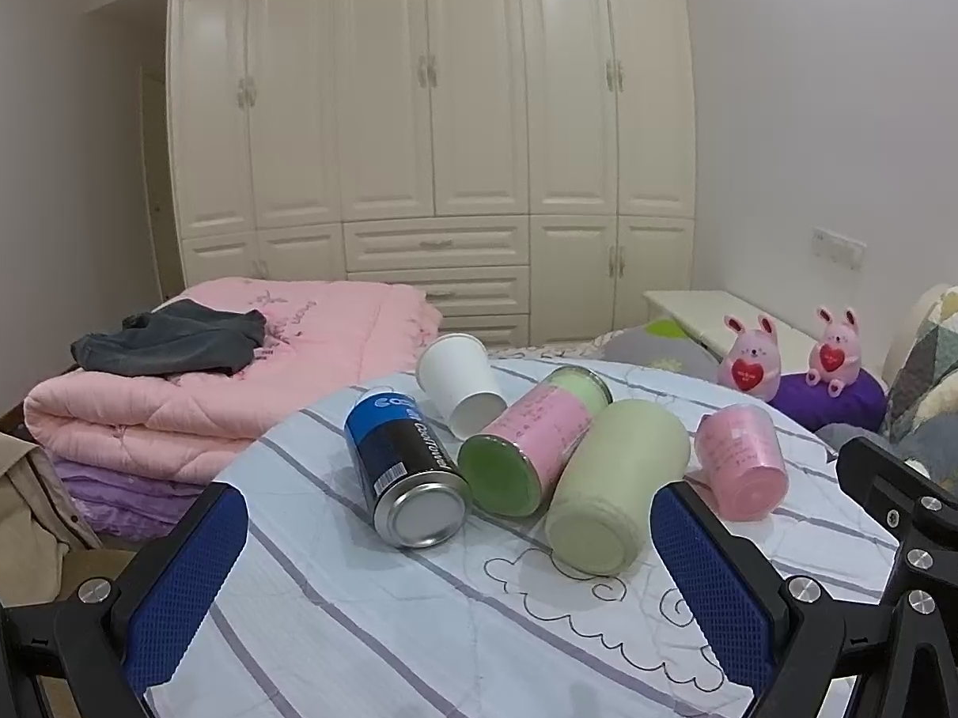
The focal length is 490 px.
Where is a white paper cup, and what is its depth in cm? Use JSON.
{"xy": [461, 383], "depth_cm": 40.9}
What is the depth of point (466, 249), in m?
2.048
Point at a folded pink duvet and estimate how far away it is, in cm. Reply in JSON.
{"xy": [220, 394], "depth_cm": 87.0}
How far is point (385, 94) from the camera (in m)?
1.818
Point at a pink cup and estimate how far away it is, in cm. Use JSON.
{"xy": [742, 462], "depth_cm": 27.8}
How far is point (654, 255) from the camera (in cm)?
205.0
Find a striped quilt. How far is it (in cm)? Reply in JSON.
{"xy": [457, 679], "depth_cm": 19.9}
